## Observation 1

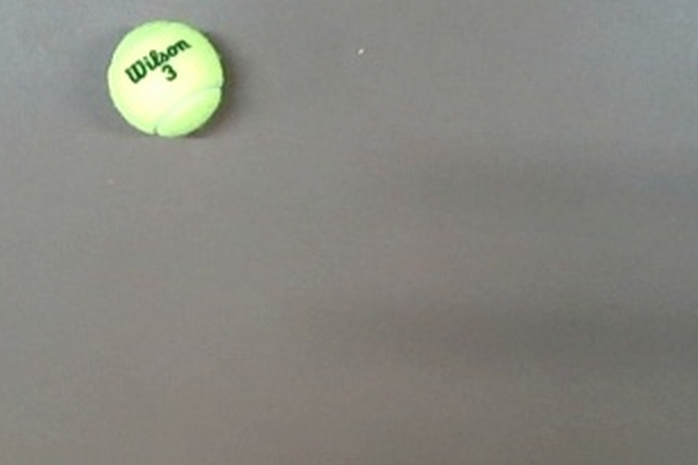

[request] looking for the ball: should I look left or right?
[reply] left
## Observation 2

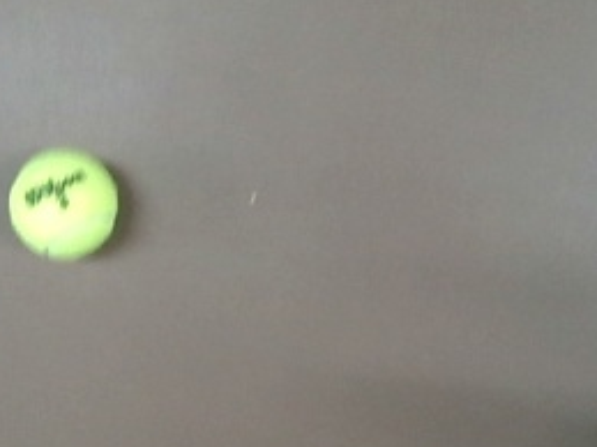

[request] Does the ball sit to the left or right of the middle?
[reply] left
